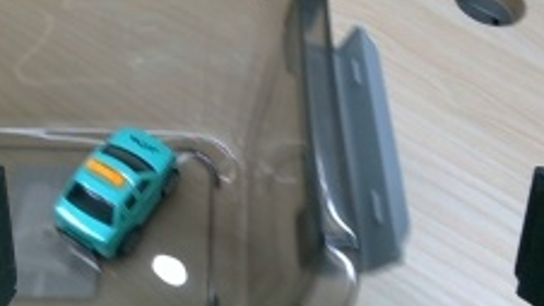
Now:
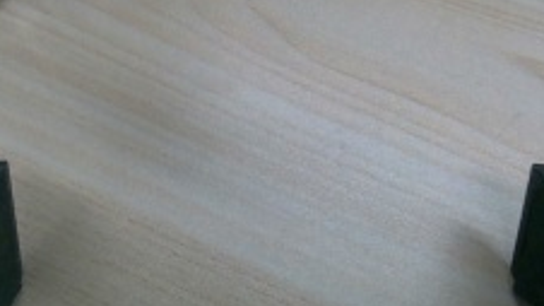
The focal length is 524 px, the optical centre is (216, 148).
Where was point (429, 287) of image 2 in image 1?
out of view
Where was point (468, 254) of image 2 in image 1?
out of view
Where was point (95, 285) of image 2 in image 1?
out of view
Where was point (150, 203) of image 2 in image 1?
out of view
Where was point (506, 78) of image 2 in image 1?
out of view
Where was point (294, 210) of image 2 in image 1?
out of view
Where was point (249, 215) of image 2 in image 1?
out of view
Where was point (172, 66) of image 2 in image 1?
out of view
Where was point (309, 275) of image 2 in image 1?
out of view
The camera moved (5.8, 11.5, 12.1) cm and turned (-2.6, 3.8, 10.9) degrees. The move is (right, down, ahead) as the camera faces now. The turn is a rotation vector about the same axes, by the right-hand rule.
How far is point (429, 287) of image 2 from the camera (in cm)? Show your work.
Match in image 1: out of view, so can't triangulate
Depth by eye ≈ 9.6 cm
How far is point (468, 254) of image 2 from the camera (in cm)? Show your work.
Match in image 1: out of view, so can't triangulate
Depth by eye ≈ 9.9 cm
